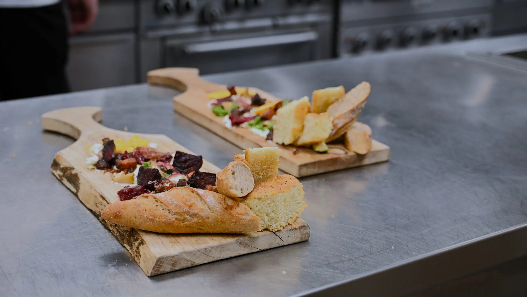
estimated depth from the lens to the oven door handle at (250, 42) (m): 2.76
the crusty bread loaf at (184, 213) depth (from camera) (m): 1.09
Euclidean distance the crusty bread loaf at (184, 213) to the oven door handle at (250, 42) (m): 1.72
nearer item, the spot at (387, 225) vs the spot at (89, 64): spot at (387, 225)
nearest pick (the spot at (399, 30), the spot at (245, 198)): spot at (245, 198)
